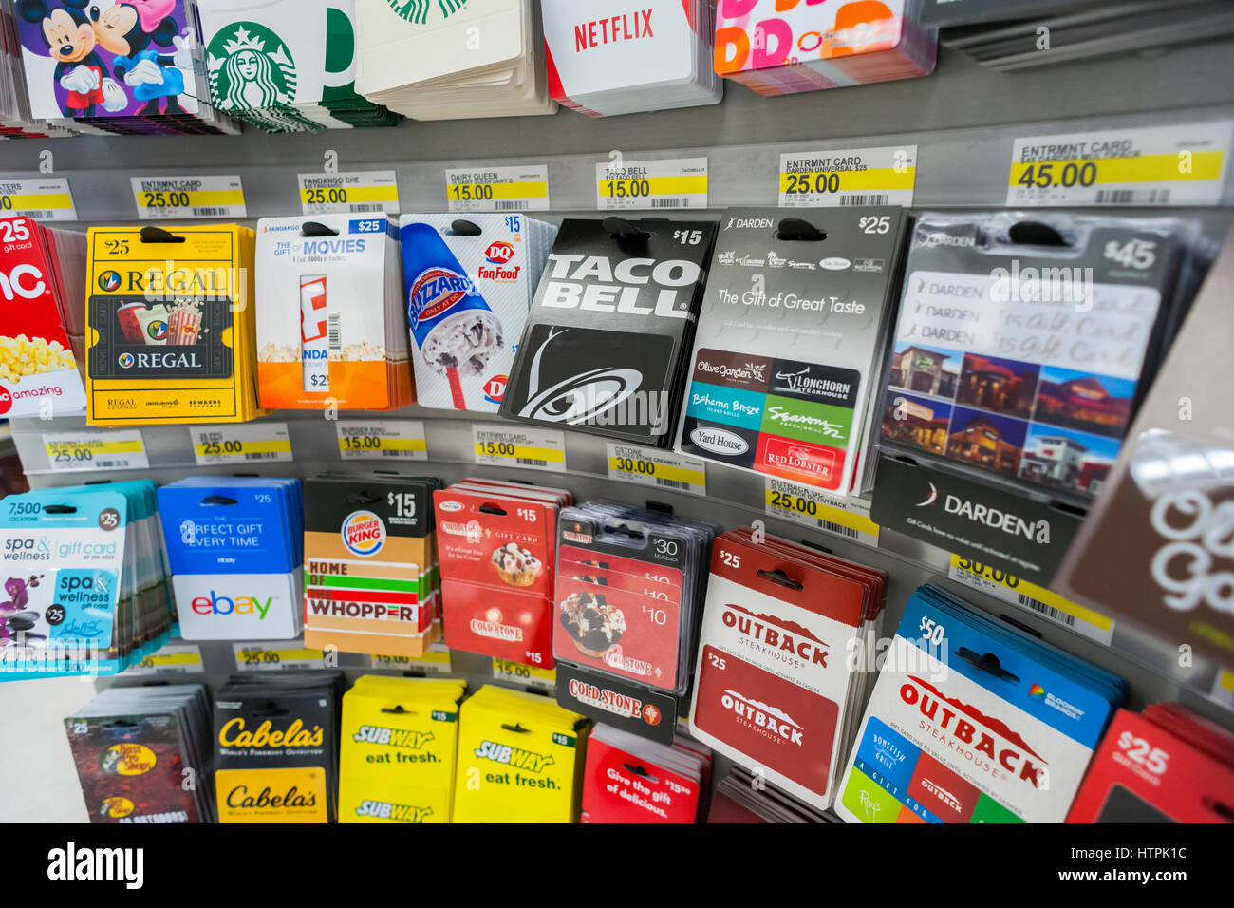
Tell me how far it is between the yellow gift card at pixel (172, 325) and the red gift card at pixel (766, 718). In inches, please.
Answer: Roughly 15.4 in.
What distance separates the red gift card at pixel (766, 718) from the camera? In inches, please.
Answer: Roughly 15.7 in.
Depth reading at the yellow gift card at pixel (172, 325)? In inches, please.
Answer: Roughly 17.9 in.
Report the depth value at point (617, 0). In inches, please.
Answer: Roughly 14.6 in.
For point (1140, 310) and point (395, 144), whose distance to the camera is larger?
Answer: Point (395, 144).
More than 40 in between the camera and point (600, 633)?
Answer: No.
Next, the distance between point (395, 144) and point (617, 0). In inches, please.
Answer: Roughly 7.3 in.
